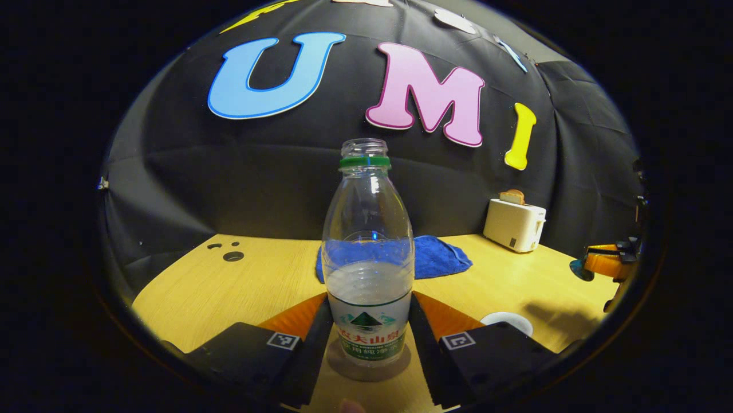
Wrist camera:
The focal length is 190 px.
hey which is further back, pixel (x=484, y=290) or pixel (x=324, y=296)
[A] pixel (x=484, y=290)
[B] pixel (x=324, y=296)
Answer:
[A] pixel (x=484, y=290)
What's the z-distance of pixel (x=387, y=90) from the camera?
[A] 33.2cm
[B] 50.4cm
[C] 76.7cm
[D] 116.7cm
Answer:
[A] 33.2cm
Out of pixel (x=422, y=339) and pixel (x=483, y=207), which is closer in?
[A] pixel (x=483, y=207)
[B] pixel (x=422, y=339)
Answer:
[B] pixel (x=422, y=339)
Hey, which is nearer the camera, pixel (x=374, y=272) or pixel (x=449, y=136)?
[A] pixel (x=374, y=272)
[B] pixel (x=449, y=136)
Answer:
[A] pixel (x=374, y=272)
